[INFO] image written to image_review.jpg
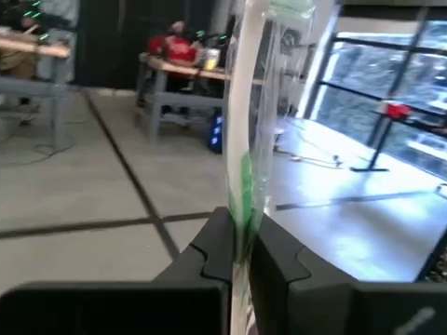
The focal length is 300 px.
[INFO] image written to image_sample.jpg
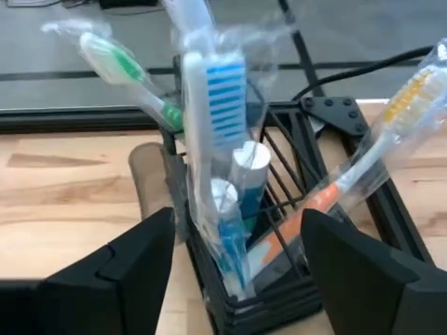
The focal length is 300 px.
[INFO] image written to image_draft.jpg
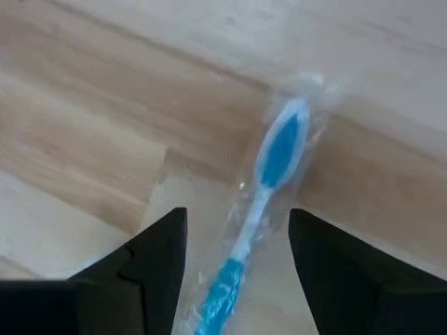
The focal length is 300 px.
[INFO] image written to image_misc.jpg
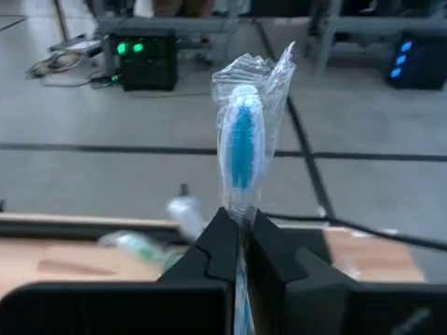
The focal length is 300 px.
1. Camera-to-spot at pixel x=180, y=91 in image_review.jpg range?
Approx. 3.10 m
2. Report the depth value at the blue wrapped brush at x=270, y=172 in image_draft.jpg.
Approx. 0.10 m
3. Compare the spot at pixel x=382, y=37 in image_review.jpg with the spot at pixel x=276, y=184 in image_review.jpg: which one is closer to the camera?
The spot at pixel x=276, y=184 in image_review.jpg
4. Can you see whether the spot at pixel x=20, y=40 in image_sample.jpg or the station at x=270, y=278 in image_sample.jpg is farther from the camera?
The spot at pixel x=20, y=40 in image_sample.jpg
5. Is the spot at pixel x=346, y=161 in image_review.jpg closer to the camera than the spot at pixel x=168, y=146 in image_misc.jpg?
No
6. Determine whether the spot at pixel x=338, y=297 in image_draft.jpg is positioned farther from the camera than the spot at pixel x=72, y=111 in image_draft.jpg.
No
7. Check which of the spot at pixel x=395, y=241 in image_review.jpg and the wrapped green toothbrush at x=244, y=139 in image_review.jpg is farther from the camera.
The spot at pixel x=395, y=241 in image_review.jpg
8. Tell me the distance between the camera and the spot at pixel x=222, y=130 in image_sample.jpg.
Approx. 0.17 m
